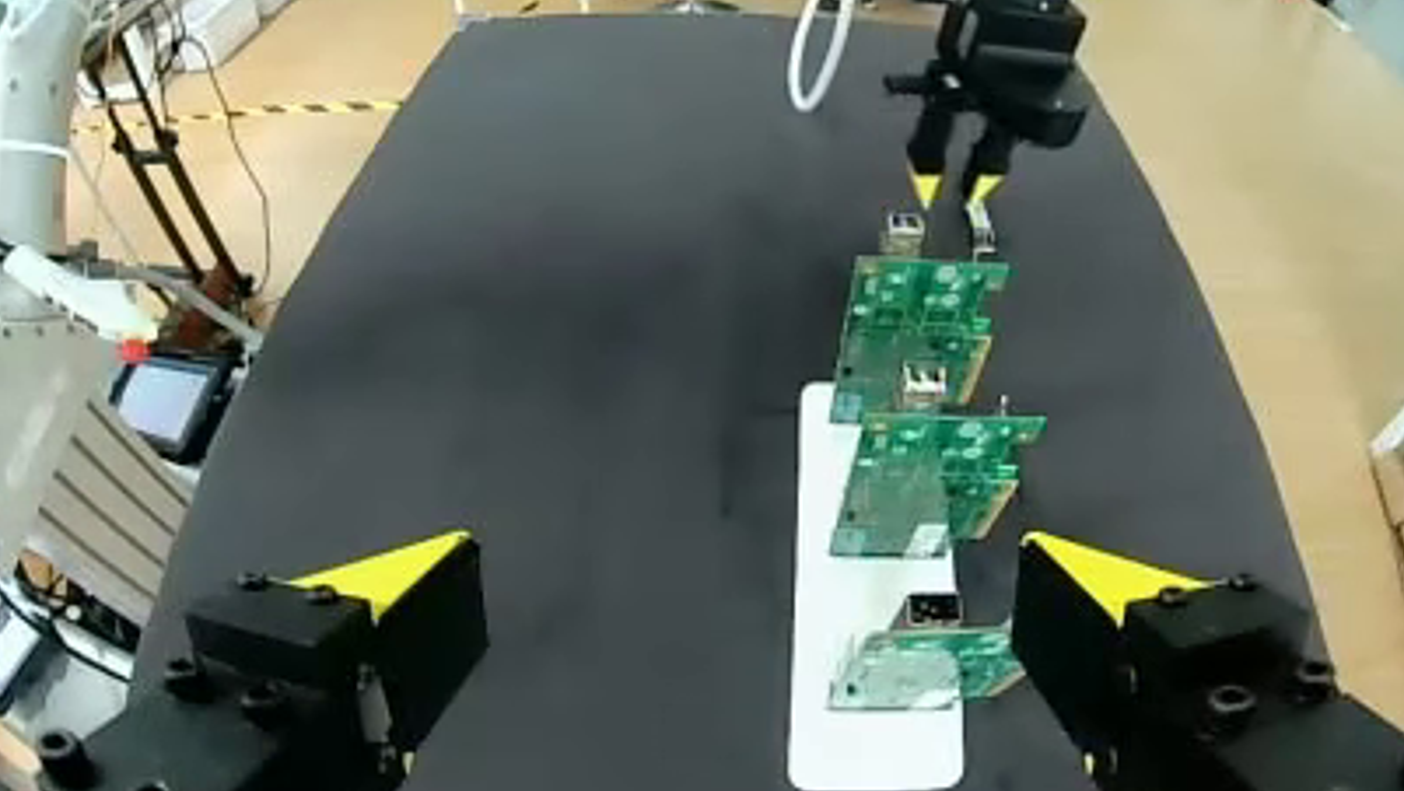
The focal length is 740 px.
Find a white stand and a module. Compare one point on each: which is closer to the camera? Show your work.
White stand: at (842, 750), depth ≈ 28.5 cm
Module: at (919, 320), depth ≈ 32.2 cm
Depths: 28.5 < 32.2
Answer: white stand
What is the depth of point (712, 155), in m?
0.581
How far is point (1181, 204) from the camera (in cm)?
177.7
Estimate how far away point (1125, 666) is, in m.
0.080
